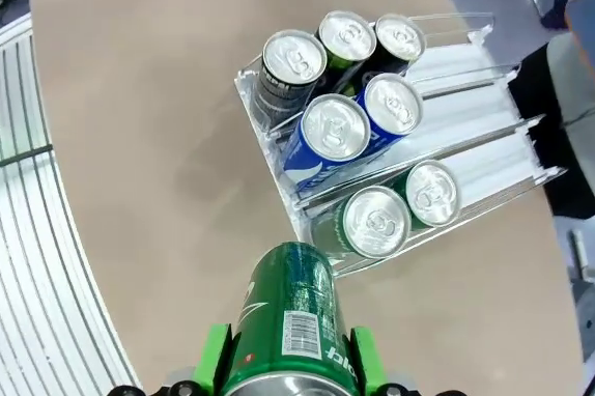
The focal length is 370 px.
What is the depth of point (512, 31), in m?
1.539
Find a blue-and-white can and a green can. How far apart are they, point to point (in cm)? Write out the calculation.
Blue-and-white can: at (329, 139), depth ~ 25.8 cm
Green can: at (427, 188), depth ~ 26.8 cm
Gap across the image ~ 8.4 cm
Depth gap = 26.8 - 25.8 = 1.0 cm
Total distance = sqrt(gap across the image**2 + depth gap**2) = sqrt(8.4**2 + 1.0**2) = 8.5 cm
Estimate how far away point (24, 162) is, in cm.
47.2
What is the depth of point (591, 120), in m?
0.405
